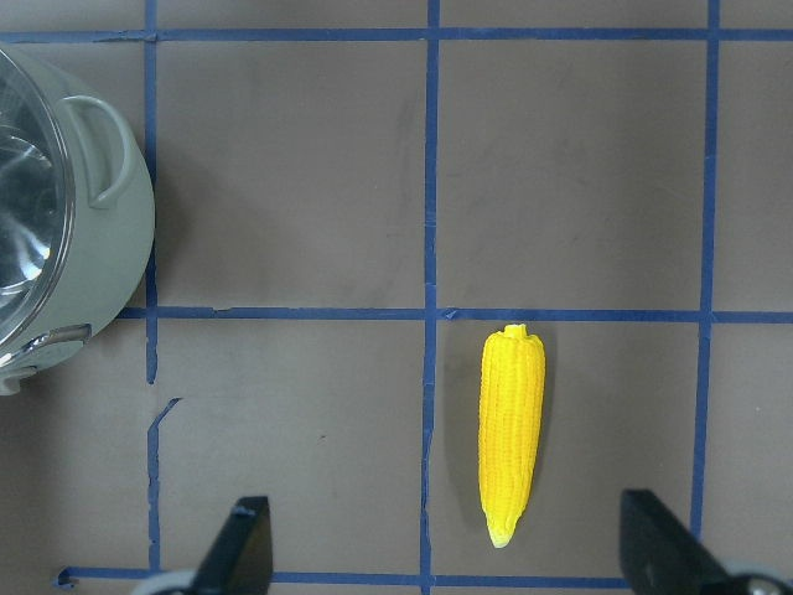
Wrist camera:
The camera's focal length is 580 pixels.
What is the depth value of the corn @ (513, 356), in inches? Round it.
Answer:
18 in
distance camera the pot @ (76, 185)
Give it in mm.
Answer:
366 mm
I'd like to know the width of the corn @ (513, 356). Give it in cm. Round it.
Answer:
5 cm
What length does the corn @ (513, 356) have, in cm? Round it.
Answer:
19 cm
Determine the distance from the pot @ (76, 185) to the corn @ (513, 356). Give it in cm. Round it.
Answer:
33 cm
